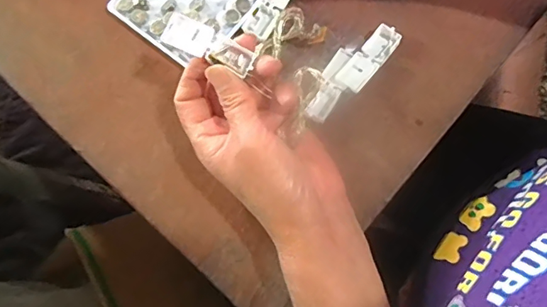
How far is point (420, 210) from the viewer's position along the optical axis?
546 millimetres

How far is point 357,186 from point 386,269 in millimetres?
238

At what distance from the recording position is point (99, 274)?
584mm

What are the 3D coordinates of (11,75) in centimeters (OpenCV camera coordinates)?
(-19.9, -6.1, 38.0)

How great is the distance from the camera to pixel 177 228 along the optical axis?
13.39 inches

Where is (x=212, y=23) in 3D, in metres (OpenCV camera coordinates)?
(-0.044, -0.097, 0.357)

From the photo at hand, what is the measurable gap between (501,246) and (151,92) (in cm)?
25.7

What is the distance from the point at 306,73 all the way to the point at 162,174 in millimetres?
127

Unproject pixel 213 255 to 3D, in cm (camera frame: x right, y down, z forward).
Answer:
(-3.9, 6.8, 33.5)

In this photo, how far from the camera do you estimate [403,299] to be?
40.9 cm

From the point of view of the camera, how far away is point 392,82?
0.34 metres

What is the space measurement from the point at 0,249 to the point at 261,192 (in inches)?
27.21

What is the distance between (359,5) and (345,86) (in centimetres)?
7.0

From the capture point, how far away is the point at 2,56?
0.39 metres

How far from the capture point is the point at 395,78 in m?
0.34

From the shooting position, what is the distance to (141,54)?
368 millimetres

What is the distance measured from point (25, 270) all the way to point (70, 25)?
534 millimetres

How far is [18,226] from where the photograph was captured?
2.699 ft
